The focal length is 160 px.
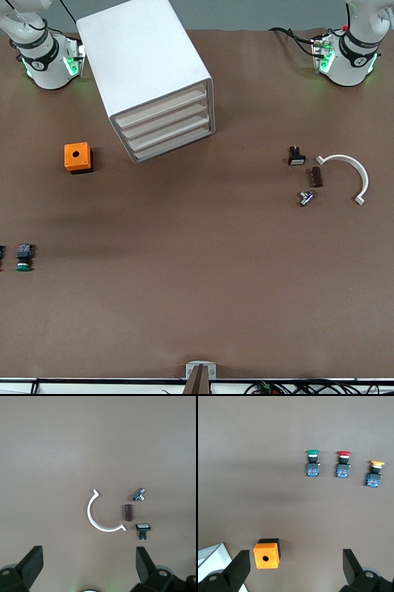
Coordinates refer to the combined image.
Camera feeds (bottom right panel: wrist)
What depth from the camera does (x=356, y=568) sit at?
0.112m

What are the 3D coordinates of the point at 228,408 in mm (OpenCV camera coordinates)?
(-202, -256, 484)

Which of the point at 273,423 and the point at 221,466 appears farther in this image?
the point at 221,466

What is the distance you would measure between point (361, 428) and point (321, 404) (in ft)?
0.452

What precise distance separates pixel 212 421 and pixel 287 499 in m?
0.333

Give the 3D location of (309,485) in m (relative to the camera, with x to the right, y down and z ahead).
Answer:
(0.045, -0.027, 0.513)

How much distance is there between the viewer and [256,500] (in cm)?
54.7

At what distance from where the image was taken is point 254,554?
52.8 centimetres

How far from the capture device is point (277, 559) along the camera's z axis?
0.539 metres

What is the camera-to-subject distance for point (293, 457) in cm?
49.8

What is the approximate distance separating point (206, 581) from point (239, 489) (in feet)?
1.527

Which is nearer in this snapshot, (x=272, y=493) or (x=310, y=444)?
(x=310, y=444)

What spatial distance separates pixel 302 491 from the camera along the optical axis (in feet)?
1.707

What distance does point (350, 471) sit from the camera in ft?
1.595

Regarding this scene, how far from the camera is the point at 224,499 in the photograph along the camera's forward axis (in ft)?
1.837

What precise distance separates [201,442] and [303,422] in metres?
0.332

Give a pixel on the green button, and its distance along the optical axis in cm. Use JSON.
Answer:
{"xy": [313, 463], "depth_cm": 46.7}

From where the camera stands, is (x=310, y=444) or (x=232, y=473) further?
(x=232, y=473)
